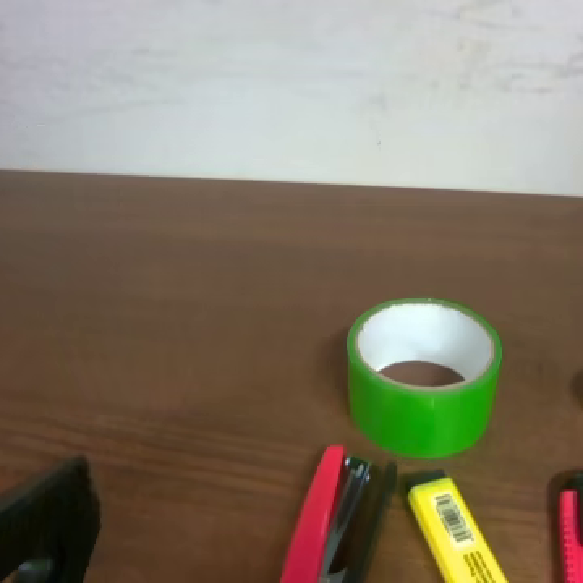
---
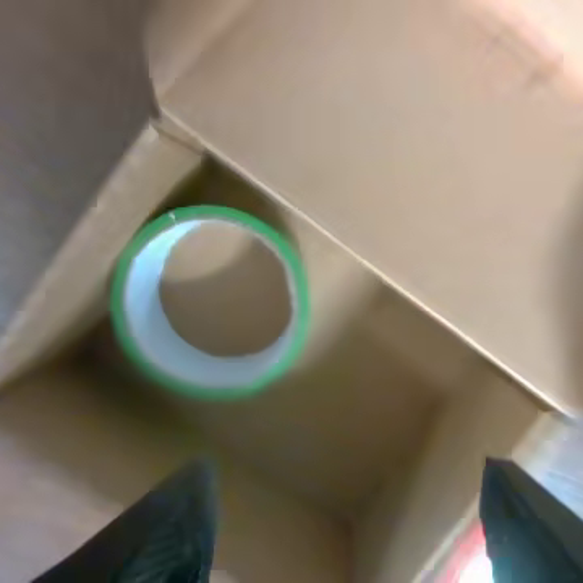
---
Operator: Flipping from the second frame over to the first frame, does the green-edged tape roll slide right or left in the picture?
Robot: Right
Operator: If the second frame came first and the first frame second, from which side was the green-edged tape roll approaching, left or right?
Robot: Left
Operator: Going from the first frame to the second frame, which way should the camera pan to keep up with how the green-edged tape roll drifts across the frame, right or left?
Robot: Left
